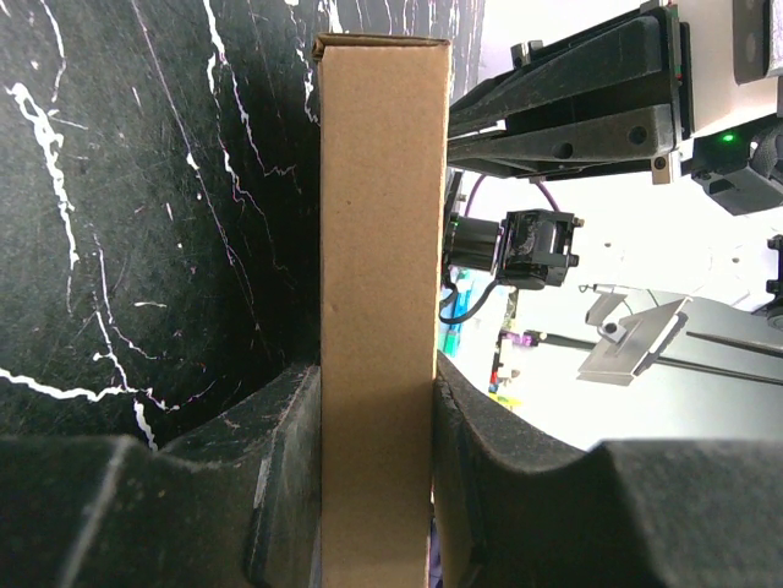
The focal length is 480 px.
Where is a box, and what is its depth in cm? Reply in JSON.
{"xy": [384, 85], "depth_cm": 10.3}
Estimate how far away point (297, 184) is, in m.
0.16
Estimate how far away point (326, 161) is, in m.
0.10
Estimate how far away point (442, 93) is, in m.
0.10
